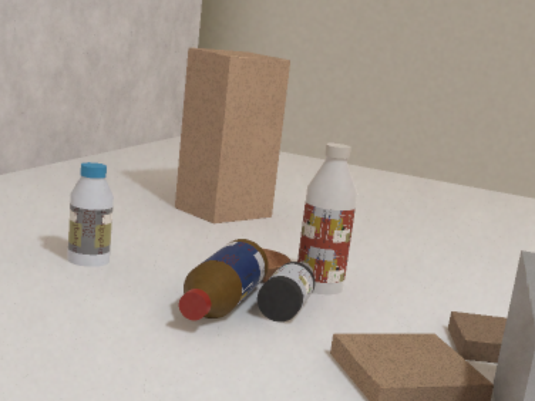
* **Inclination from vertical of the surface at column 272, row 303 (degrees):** 0
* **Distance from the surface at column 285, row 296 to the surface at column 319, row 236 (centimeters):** 13
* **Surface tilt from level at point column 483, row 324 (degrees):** 0
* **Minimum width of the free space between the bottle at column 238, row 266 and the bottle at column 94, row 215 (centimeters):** 14
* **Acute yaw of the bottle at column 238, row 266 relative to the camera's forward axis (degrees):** 14
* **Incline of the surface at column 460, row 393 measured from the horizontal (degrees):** 89
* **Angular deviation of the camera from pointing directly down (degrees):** 77
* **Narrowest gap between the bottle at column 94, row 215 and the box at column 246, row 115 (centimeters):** 26
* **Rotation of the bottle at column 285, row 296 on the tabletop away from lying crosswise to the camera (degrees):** 75
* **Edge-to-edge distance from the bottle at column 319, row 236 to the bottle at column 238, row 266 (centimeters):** 5
